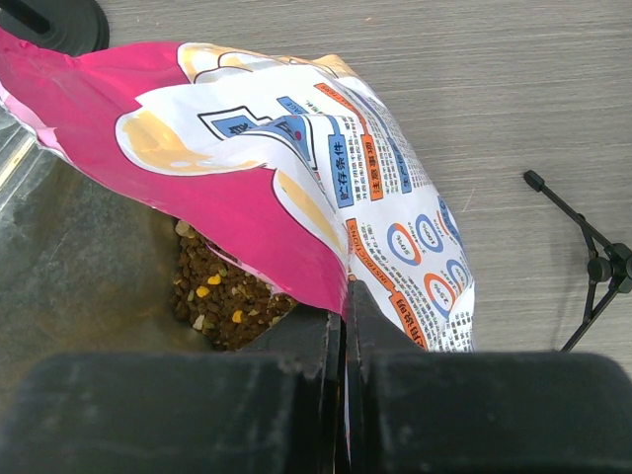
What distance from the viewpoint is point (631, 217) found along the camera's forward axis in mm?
399

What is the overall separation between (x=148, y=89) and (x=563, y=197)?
1.339 feet

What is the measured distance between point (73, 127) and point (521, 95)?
0.426 m

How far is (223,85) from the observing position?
0.482ft

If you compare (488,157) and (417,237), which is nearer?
(417,237)

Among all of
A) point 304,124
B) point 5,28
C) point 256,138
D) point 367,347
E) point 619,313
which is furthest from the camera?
point 5,28

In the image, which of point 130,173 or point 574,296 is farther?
point 574,296

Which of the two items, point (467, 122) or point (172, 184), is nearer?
point (172, 184)

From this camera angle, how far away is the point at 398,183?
0.180m

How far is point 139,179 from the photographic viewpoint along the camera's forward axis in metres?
0.112

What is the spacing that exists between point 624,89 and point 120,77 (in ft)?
1.569

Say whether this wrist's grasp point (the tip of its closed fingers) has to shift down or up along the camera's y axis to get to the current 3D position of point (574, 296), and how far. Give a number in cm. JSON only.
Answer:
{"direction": "down", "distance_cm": 4.2}

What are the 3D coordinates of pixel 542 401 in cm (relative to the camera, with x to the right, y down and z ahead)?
(1.8, 1.3, 3.1)

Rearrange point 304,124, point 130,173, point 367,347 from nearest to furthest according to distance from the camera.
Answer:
1. point 367,347
2. point 130,173
3. point 304,124

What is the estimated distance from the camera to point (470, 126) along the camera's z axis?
423 millimetres

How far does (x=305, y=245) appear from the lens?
0.382ft

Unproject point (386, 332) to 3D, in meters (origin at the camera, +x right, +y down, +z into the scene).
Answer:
(0.016, 0.021, 0.094)

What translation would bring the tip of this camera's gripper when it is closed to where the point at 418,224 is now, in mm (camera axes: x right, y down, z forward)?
(34, -23, 35)

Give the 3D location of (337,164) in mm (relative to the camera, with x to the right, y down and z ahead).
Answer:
(8, -27, 159)

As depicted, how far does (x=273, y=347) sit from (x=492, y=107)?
41.5 cm

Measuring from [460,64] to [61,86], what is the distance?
401mm

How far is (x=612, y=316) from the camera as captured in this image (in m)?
0.396

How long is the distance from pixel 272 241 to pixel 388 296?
0.063 metres

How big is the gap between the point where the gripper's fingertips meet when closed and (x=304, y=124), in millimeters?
59

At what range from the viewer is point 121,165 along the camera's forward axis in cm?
11.3

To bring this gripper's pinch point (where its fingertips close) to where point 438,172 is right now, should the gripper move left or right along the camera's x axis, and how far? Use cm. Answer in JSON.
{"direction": "right", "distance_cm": 11.4}

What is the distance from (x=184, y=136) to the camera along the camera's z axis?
125mm
